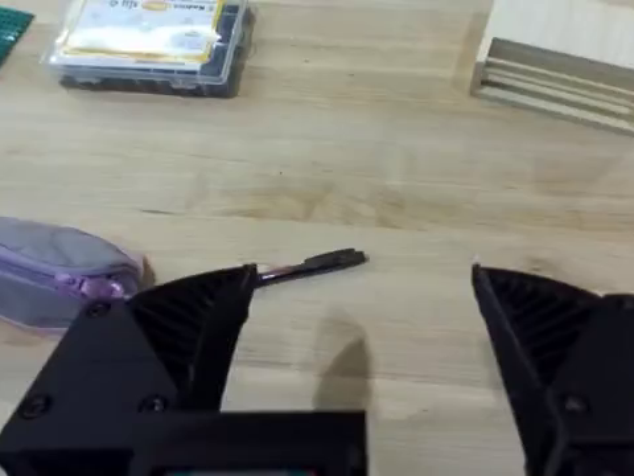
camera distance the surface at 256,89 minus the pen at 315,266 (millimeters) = 91
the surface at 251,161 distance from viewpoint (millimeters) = 494
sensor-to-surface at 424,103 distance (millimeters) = 498
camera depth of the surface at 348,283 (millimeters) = 436
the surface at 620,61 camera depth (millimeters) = 429
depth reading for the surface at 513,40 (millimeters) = 451
